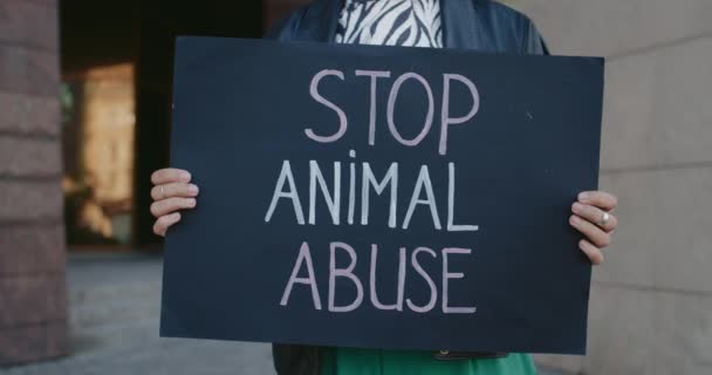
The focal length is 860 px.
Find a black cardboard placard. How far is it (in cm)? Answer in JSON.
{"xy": [382, 196], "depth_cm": 100.1}
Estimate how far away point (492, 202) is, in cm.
100.0
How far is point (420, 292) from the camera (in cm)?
100.0
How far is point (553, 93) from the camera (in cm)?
100.1
